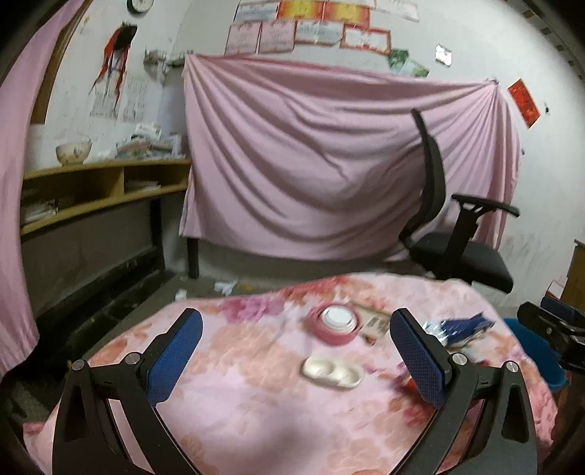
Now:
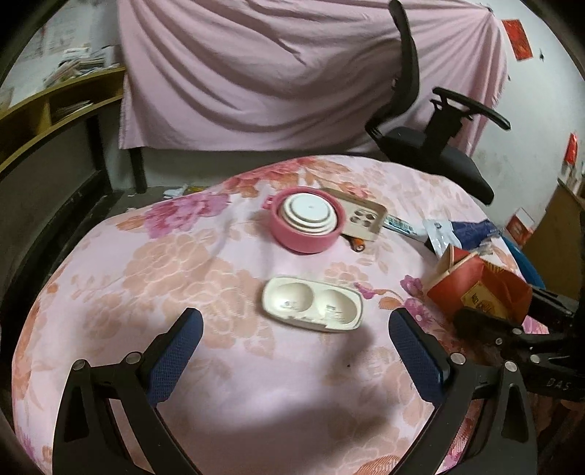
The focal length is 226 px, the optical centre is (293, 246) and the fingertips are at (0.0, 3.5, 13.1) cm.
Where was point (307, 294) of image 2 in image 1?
[331, 366]
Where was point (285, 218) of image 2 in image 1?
[322, 322]
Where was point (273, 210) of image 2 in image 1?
[315, 316]
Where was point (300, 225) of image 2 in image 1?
[331, 327]
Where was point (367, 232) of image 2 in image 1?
[378, 333]
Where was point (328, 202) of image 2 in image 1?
[352, 313]
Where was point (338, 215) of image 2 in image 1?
[358, 321]
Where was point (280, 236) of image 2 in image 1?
[318, 333]
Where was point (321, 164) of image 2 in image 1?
[353, 283]
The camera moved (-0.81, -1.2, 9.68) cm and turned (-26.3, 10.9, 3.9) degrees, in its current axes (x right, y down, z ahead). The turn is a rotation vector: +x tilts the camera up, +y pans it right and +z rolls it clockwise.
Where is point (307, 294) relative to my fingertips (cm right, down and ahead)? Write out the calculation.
In image 1: (331, 366)
Lens distortion: too large to triangulate
Depth by eye ≈ 13.2 cm
Right of the camera = (x − centre x) × depth ÷ focal length = (307 − 293) × 13.2 ÷ 226 = 0.8 cm
Down from the camera = (y − centre y) × depth ÷ focal length = (294 − 246) × 13.2 ÷ 226 = 2.8 cm
Offset = (right, down, depth) − fingertips = (0.8, 2.8, 13.2) − (0.0, 3.5, 13.1) = (0.8, -0.7, 0.1) cm
Between the fingers? yes
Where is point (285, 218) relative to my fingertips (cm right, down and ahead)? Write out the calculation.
In image 1: (322, 322)
Lens distortion: small
Corrected for the turn = (322, 322) rotated by (26.3, -10.9, -3.9) degrees = (279, 214)
Shift in x = 279 − 285 = -6 px, too small to triangulate
Depth by eye ≈ 16.0 cm
Right of the camera = (x − centre x) × depth ÷ focal length = (285 − 293) × 16.0 ÷ 226 = -0.6 cm
Down from the camera = (y − centre y) × depth ÷ focal length = (218 − 246) × 16.0 ÷ 226 = -2.0 cm
Offset = (right, down, depth) − fingertips = (-0.6, -2.0, 16.0) − (0.0, 3.5, 13.1) = (-0.6, -5.5, 2.9) cm
Between the fingers? no
